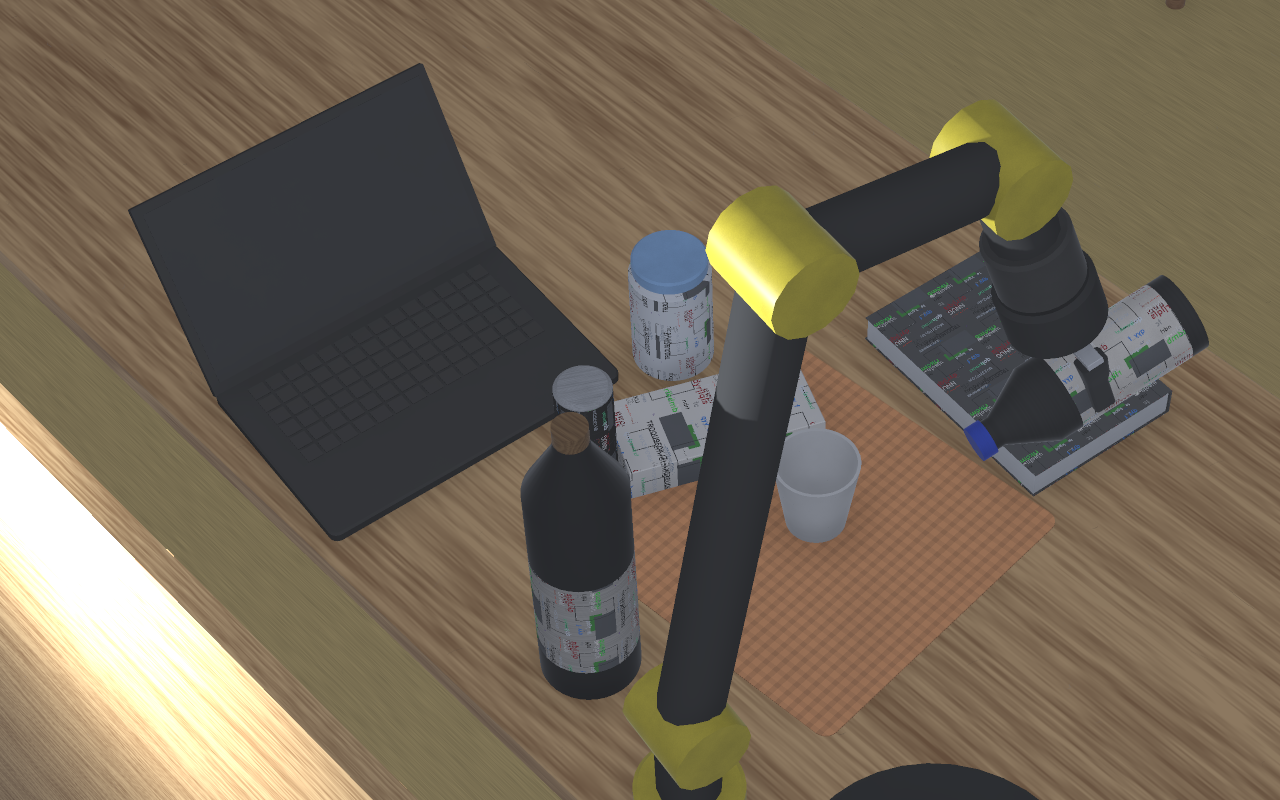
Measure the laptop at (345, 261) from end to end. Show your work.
Physical size ≈ 36.1 cm
Edge pixels: (273, 136), (464, 468)
Size in the image = √((464 - 273)² + (468 - 136)²) = 383 px
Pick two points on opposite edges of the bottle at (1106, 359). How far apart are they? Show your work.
Physical size ≈ 20.1 cm
Edge pixels: (972, 446), (1191, 306)
Size in the image = √((1191 - 972)² + (446 - 306)²) = 260 px
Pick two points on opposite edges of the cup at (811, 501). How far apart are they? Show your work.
Physical size ≈ 10.0 cm
Edge pixels: (803, 540), (828, 430)
Size in the image = √((828 - 803)² + (540 - 430)²) = 113 px
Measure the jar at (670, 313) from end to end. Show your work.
Physical size ≈ 14.6 cm
Edge pixels: (668, 230), (673, 380)
Size in the image = √((673 - 668)² + (380 - 230)²) = 150 px
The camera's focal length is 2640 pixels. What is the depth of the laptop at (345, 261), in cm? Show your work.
Depth = focal length · physical size / size in the image = 2640 · 36.1 / 383 = 248.8 cm
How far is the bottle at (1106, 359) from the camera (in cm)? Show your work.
Depth = focal length · physical size / size in the image = 2640 · 20.1 / 260 = 204.1 cm
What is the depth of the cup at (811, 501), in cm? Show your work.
Depth = focal length · physical size / size in the image = 2640 · 10.0 / 113 = 233.6 cm
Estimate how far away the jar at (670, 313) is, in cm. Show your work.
Depth = focal length · physical size / size in the image = 2640 · 14.6 / 150 = 257.0 cm
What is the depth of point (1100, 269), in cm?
349.7
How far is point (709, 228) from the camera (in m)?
2.61
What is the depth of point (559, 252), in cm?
259.8
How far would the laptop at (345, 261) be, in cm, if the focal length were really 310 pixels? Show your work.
Depth = focal length · physical size / size in the image = 310 · 36.1 / 383 = 29.2 cm
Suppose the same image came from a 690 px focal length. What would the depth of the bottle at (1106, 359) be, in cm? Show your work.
Depth = focal length · physical size / size in the image = 690 · 20.1 / 260 = 53.3 cm
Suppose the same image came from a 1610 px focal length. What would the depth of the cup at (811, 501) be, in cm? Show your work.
Depth = focal length · physical size / size in the image = 1610 · 10.0 / 113 = 142.5 cm
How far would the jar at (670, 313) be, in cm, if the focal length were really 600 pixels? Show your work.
Depth = focal length · physical size / size in the image = 600 · 14.6 / 150 = 58.4 cm
